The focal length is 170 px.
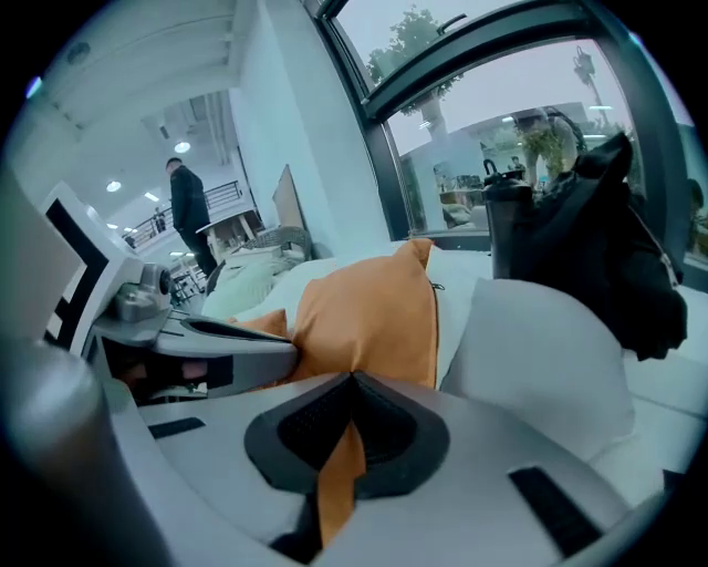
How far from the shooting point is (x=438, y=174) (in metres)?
0.56

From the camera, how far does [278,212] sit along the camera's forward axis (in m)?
1.25

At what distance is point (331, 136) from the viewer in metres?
0.50

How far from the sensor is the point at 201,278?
3880mm

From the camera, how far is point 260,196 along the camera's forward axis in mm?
1816

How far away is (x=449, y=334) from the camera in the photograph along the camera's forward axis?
196mm

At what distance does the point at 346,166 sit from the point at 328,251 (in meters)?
0.37

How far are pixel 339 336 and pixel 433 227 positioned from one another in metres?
0.80

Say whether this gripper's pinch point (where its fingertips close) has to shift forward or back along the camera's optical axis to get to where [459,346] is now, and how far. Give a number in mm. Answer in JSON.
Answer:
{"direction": "forward", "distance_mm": 82}

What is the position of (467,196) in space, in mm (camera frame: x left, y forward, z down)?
(-427, 514, -349)

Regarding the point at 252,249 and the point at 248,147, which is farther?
the point at 248,147

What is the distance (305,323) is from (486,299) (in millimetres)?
207

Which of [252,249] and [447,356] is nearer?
[447,356]

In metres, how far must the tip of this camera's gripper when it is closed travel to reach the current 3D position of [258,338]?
0.07

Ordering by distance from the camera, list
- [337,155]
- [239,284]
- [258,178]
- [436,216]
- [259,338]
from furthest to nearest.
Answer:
[258,178] > [436,216] > [337,155] > [239,284] > [259,338]

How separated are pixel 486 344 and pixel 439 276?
108mm

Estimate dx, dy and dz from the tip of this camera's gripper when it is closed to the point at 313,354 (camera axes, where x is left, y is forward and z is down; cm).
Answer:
(2.5, 1.8, -0.1)

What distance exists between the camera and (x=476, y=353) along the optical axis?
0.539 feet

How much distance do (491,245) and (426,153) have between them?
1.824ft

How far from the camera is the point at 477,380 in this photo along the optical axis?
0.495 ft

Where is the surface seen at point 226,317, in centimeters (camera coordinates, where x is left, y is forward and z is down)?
(40.8, 45.0, 9.1)

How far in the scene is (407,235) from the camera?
74.5cm

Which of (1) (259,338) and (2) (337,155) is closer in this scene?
(1) (259,338)

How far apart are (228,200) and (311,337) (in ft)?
23.10

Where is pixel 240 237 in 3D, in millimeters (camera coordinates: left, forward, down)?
(1287, 1626, -576)

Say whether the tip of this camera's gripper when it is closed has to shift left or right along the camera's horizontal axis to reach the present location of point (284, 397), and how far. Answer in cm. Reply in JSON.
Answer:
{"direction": "left", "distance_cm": 2.6}

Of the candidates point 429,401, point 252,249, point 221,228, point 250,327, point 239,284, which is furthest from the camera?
point 221,228
